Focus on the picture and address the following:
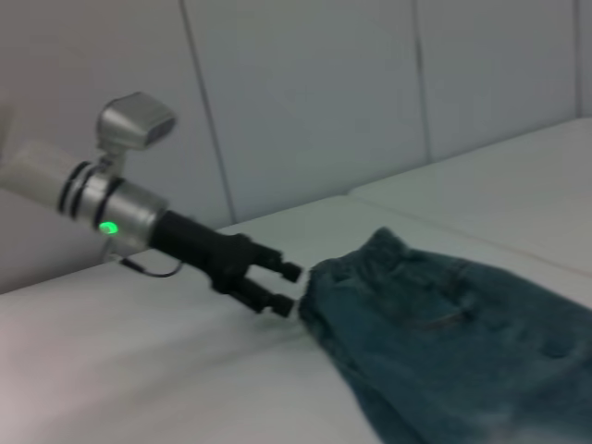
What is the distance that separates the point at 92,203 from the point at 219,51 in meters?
0.419

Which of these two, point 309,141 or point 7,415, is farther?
point 309,141

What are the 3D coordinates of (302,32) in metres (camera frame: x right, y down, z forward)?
(0.000, -0.292, 0.861)

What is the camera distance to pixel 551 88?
1.113m

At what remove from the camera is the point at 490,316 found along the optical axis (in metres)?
0.473

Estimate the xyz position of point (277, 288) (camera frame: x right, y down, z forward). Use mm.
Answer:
(-27, 73, 634)

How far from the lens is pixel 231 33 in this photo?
2.673ft

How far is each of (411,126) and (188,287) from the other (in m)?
0.518

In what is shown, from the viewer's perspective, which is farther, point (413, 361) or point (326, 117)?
point (326, 117)

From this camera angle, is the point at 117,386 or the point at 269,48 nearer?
the point at 117,386

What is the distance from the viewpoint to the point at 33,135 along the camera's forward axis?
0.740 m

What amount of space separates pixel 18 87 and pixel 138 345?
38.7cm

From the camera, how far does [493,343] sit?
0.447 metres

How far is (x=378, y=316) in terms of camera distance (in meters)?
0.502

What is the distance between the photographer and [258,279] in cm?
66.6

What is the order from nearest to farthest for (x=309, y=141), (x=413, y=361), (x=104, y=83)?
(x=413, y=361)
(x=104, y=83)
(x=309, y=141)

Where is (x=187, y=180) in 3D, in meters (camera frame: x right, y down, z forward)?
(-0.171, -0.064, 0.839)

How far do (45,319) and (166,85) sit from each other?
0.351 m

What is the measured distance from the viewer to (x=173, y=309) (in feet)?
2.055

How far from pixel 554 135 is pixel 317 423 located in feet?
2.845

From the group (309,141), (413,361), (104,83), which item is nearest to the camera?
(413,361)

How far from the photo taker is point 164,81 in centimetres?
79.0

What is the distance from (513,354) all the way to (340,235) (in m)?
0.356
